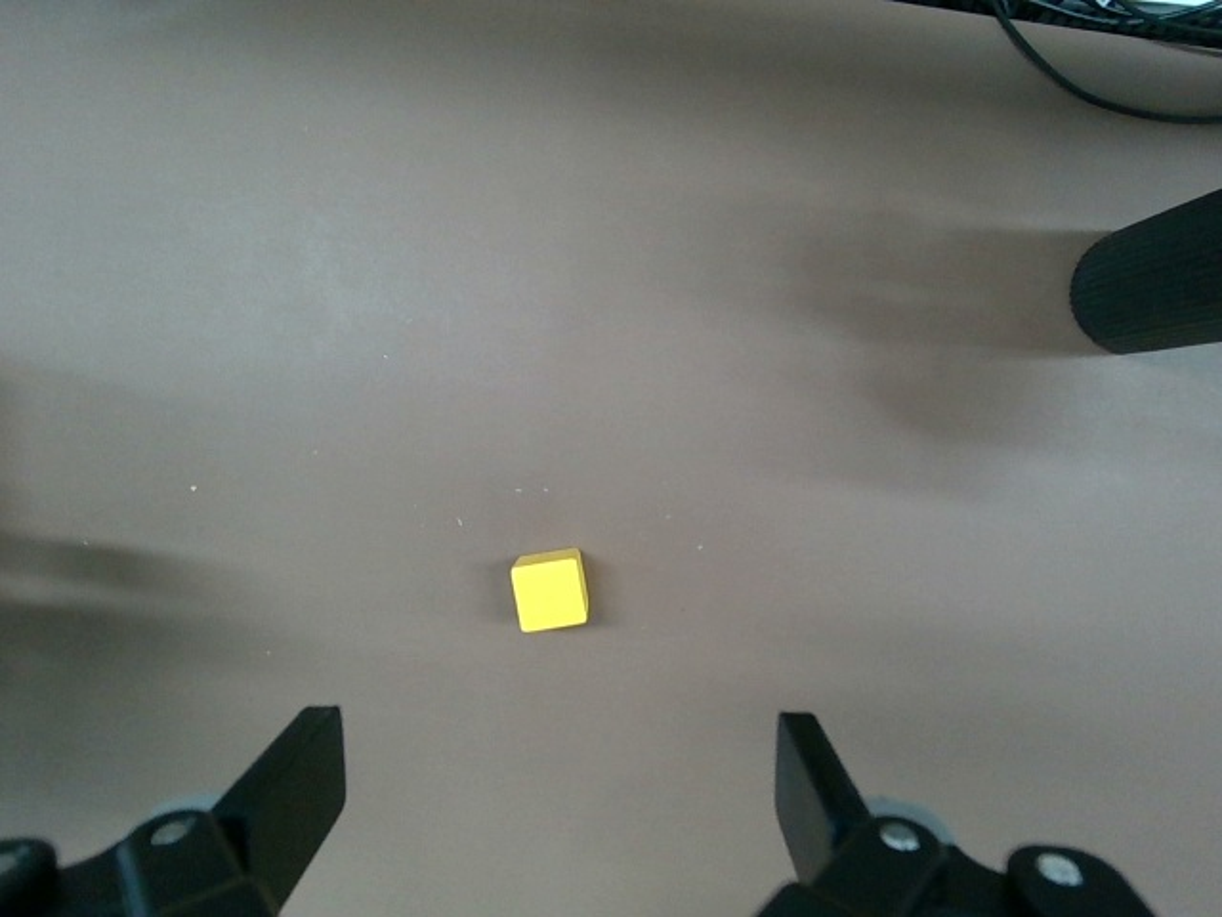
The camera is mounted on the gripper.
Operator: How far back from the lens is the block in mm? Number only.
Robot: 546
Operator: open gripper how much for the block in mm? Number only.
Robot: 54
